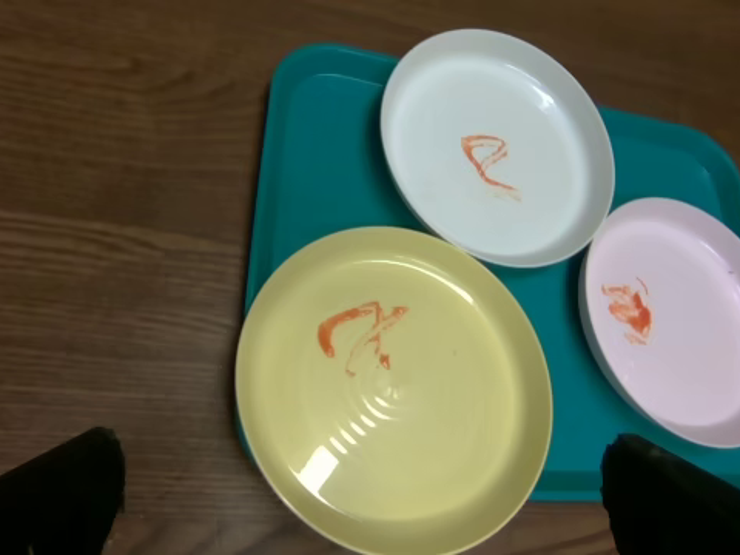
**Question:** Distance of point (504, 45) from the lens? Tell me briefly.
**Answer:** It's 38.3 centimeters away.

**Question:** Find which of point (427, 339) and point (65, 437) lies farther from the camera. Tell me briefly.
**Answer:** Point (427, 339), it's more distant.

**Question:** Not the pixel distance, the real one: how far is point (427, 339) from point (651, 63)? Tell me briefly.
**Answer:** Straight line: 38.8 centimeters.

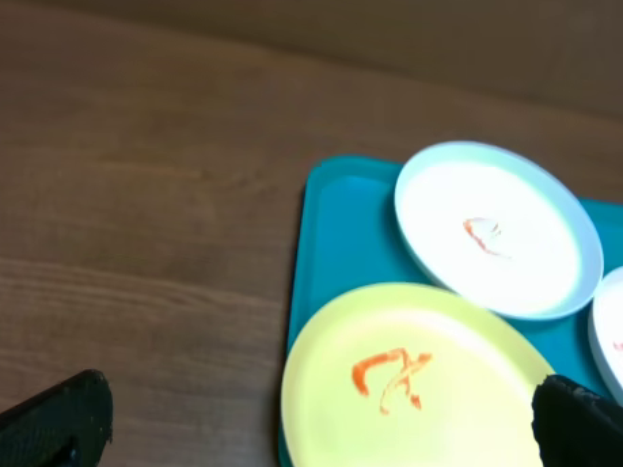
**Question:** Distance of point (454, 131) from the lens? Tell me briefly.
**Answer:** It's 50.9 centimeters away.

**Question:** Find which of point (448, 23) and point (392, 211) lies farther from the camera. Tell me briefly.
**Answer:** Point (448, 23), it's more distant.

**Question:** Not the pixel distance, the real one: how far is point (454, 131) from point (392, 211)? Tell me briefly.
**Answer:** Straight line: 17.4 centimeters.

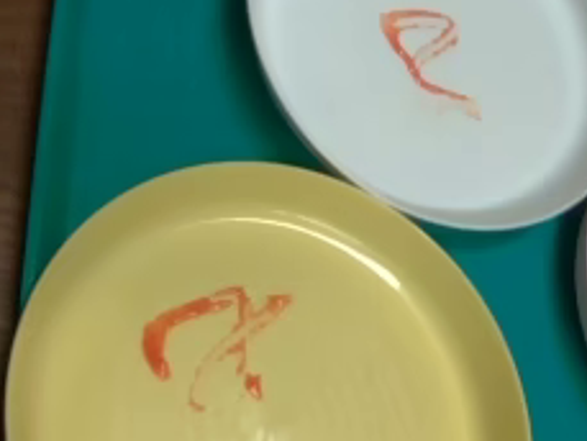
**Question:** Distance of point (75, 93) from the lens? Tell me briefly.
**Answer:** It's 32.1 centimeters away.

**Question:** Not the pixel distance, the real one: how far is point (270, 83) from point (75, 93)? Tell me briefly.
**Answer:** Straight line: 7.7 centimeters.

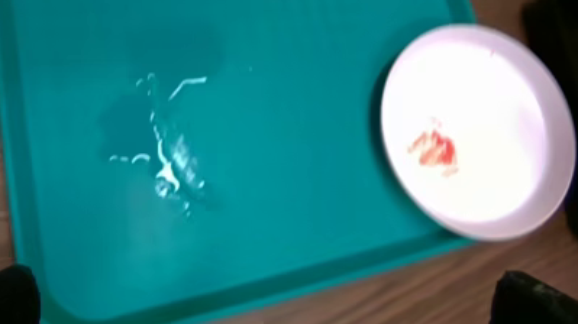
**Question:** Distance of point (113, 206) from the lens? Tell me briefly.
**Answer:** It's 31.5 centimeters away.

**Question:** Not the pixel distance, the real one: how far is point (15, 88) from point (436, 311)? Tell me briefly.
**Answer:** Straight line: 35.8 centimeters.

